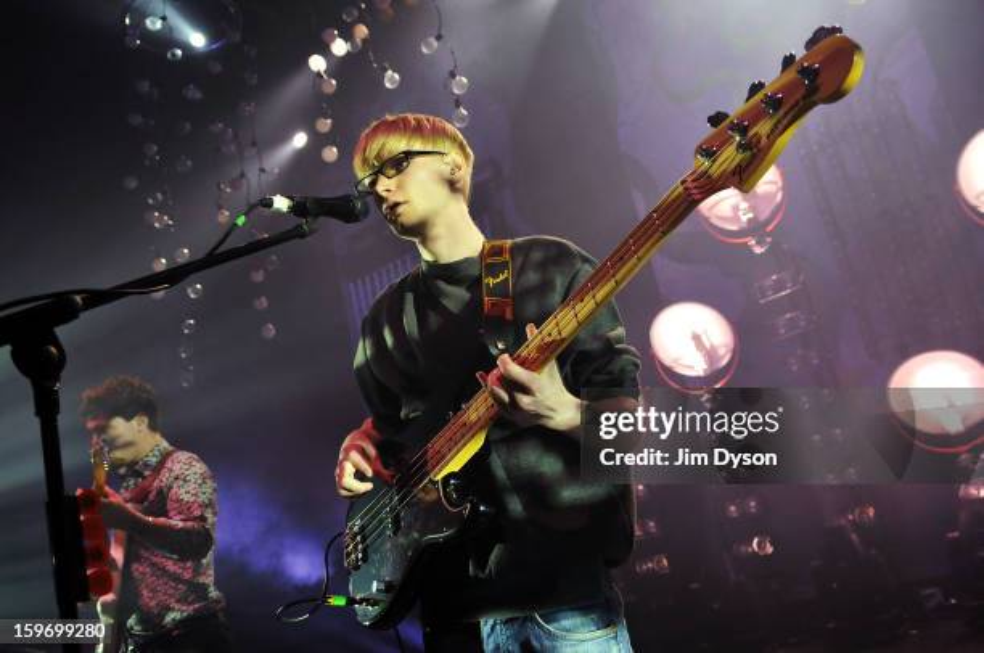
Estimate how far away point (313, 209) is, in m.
2.121
